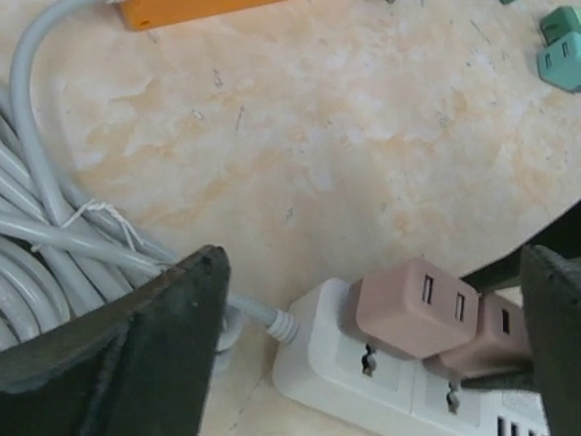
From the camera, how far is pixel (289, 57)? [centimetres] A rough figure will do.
~34 cm
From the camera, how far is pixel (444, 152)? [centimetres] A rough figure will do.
~37 cm
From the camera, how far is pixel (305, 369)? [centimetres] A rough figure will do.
~25 cm
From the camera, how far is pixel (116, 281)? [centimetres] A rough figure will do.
~25 cm
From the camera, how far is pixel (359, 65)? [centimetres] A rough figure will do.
~36 cm
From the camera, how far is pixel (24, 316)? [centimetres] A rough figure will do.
~22 cm
